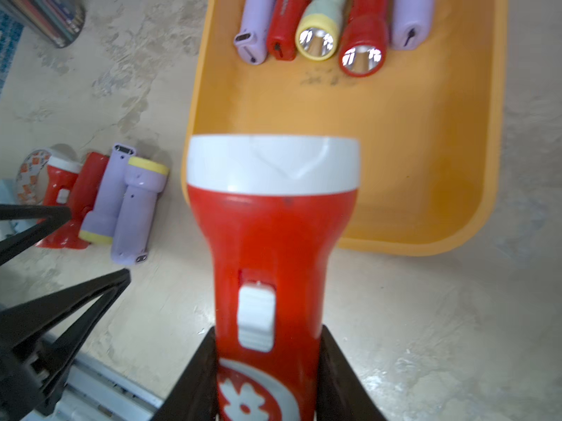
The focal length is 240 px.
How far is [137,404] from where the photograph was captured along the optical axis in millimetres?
280

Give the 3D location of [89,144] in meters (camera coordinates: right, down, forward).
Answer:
(-0.300, -0.097, 0.351)

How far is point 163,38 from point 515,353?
53.9cm

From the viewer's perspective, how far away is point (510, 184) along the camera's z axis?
0.231 m

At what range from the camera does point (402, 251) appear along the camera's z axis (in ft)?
0.581

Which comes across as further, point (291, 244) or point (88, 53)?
point (88, 53)

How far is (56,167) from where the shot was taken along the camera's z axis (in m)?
0.296

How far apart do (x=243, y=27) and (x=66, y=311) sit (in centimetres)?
31.2

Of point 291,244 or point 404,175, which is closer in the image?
point 291,244

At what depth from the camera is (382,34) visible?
0.238 metres

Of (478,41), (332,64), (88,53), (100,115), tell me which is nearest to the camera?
(478,41)

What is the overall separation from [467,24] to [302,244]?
272mm

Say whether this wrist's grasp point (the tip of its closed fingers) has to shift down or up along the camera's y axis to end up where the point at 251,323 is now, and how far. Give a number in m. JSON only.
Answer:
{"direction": "up", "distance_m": 0.021}

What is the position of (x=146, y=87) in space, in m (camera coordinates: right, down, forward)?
(-0.202, -0.173, 0.342)

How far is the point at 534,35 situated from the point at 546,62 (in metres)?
0.028

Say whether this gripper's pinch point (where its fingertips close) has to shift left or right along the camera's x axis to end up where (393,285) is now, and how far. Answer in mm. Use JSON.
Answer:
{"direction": "right", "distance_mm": 115}

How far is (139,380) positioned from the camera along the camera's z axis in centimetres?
28.2

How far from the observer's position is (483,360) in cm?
21.9

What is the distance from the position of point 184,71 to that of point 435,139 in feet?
1.076

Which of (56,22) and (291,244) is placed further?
(56,22)

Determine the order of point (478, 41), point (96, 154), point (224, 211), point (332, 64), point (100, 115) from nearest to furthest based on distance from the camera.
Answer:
point (224, 211) → point (478, 41) → point (332, 64) → point (96, 154) → point (100, 115)

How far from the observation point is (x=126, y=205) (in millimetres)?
277

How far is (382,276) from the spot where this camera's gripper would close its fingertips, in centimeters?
18.2

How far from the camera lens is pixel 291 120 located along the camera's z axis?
28.6cm

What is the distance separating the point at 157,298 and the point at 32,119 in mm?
389

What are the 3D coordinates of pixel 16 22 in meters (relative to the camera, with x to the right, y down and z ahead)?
(-0.552, -0.365, 0.455)

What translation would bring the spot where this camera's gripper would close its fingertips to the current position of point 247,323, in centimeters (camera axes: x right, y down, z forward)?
(-0.4, -2.1, -3.0)
